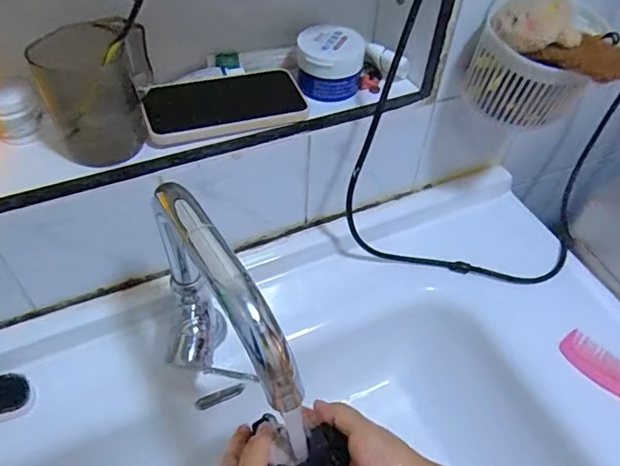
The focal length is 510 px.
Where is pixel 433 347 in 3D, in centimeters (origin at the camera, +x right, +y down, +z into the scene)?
(14.8, 13.7, 60.5)

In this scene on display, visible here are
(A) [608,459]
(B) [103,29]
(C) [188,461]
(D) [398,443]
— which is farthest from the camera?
(C) [188,461]

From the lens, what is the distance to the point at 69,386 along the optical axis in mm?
502

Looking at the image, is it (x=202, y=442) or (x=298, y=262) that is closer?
(x=202, y=442)

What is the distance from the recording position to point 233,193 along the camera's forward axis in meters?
0.513

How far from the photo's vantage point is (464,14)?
478 millimetres

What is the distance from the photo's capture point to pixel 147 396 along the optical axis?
1.729 feet

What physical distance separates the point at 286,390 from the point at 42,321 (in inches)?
13.14

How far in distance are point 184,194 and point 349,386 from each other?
404mm

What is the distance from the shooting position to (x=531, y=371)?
53.7 cm

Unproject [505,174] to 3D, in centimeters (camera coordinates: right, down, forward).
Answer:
(26.8, -8.0, 69.1)

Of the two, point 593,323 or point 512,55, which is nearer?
point 512,55

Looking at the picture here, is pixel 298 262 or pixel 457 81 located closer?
pixel 457 81

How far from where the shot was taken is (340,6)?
21.33 inches

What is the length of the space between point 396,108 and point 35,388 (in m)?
0.458

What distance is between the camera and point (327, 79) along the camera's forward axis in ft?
1.624

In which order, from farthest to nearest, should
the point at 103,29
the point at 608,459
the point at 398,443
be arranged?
the point at 608,459 > the point at 103,29 > the point at 398,443

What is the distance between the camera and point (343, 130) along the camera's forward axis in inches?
20.57

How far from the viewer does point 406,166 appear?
0.609 m

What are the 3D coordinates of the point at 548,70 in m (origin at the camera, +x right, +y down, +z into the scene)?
(0.210, -0.143, 0.445)

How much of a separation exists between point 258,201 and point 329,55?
16.4 cm

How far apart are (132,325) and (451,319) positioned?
0.356m

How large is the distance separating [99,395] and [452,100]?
1.601ft
